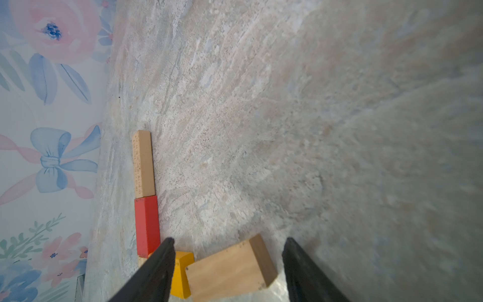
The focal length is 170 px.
What tool-frame translation puts the tip on the plain wooden block at pixel x=141, y=137? (in cm)
left 10.9, up 1.0, forward 12.6
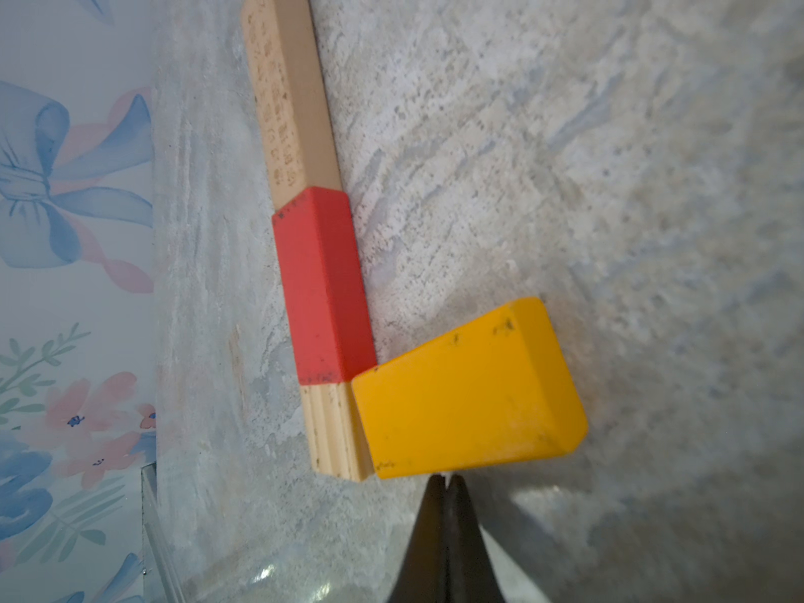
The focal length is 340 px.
What tool-frame translation puts the tip on the yellow block at pixel x=473, y=400? (in cm)
right 0.4, up 3.7, back 0.6
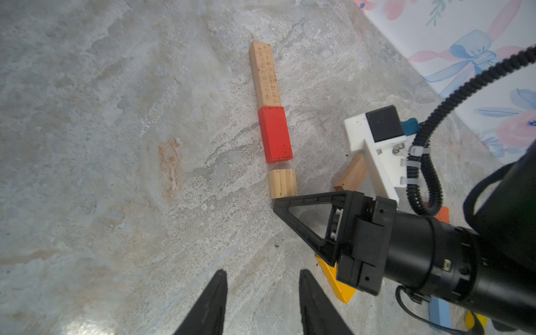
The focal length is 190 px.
What tool-frame translation puts the tip on the red block at pixel x=274, y=129? (in cm)
right 1.2, up 3.1, forward 14.5
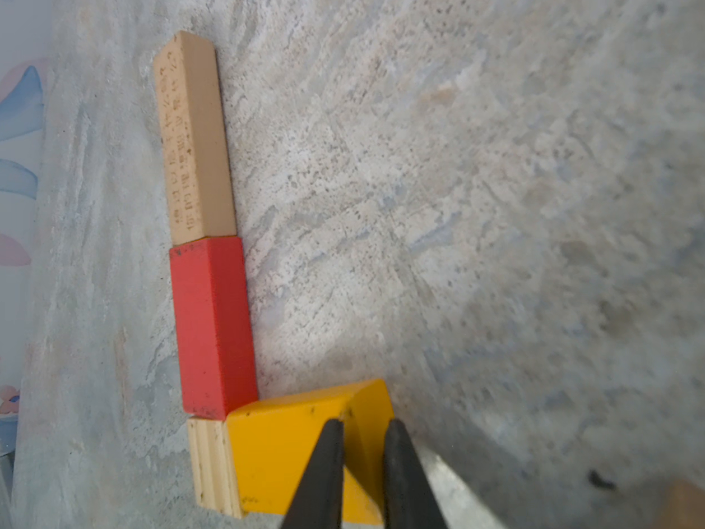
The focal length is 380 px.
What tool-frame translation puts the tip on the short natural wood block at pixel x=184, y=65? (in cm)
left 7.1, up 7.5, forward 9.0
